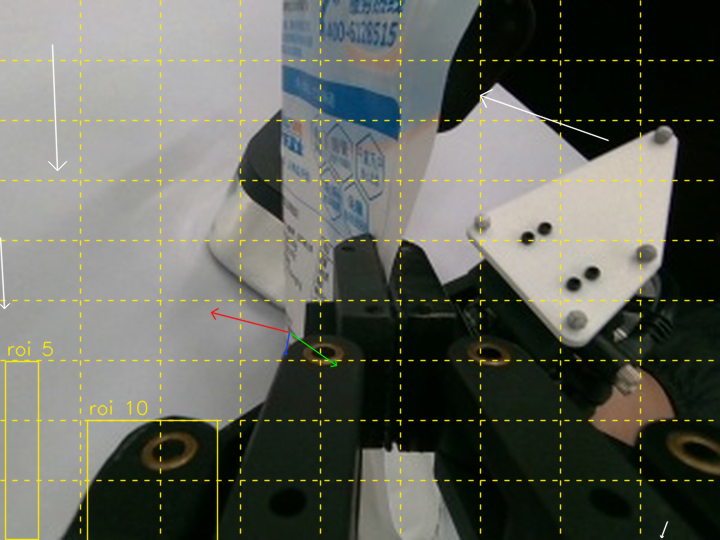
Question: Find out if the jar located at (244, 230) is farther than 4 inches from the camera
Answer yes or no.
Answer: Yes

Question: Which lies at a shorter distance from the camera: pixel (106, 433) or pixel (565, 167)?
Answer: pixel (106, 433)

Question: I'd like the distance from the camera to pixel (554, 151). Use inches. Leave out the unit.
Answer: 19.4

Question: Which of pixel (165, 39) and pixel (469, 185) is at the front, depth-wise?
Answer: pixel (165, 39)

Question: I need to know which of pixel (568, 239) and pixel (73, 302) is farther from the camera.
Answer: pixel (73, 302)

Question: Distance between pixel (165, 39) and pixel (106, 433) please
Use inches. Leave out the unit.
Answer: 10.1

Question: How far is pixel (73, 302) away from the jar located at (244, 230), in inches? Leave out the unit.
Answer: 3.4

